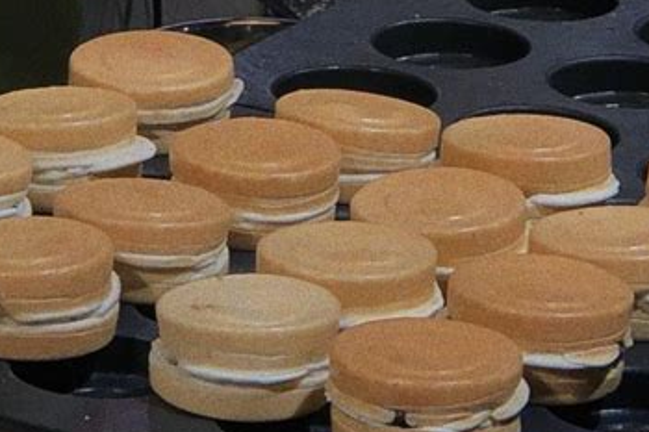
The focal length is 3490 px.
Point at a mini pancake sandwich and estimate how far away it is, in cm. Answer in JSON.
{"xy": [243, 347], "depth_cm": 143.0}
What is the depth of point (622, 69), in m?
1.733
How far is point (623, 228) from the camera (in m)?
1.532
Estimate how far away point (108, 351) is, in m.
1.494
